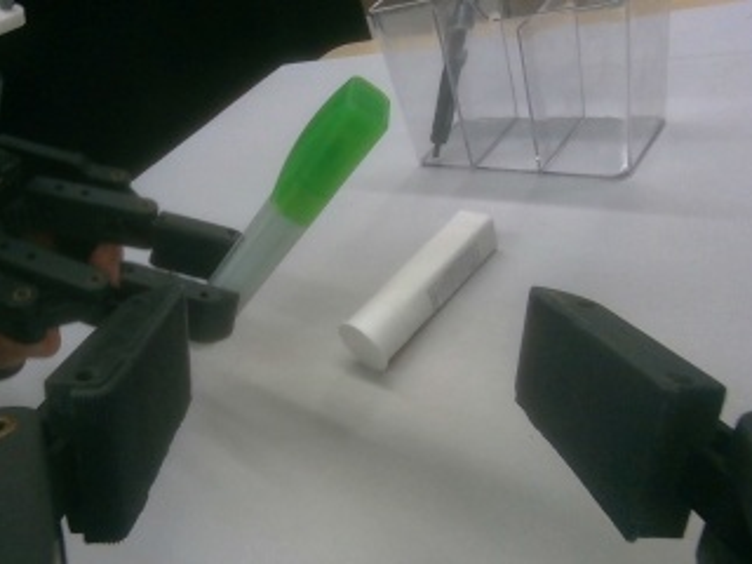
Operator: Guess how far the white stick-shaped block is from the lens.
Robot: 0.222 m
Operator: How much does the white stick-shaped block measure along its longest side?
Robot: 0.092 m
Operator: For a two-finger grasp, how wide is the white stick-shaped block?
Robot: 0.024 m
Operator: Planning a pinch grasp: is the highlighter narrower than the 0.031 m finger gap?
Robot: yes
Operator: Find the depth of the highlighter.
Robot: 0.141 m
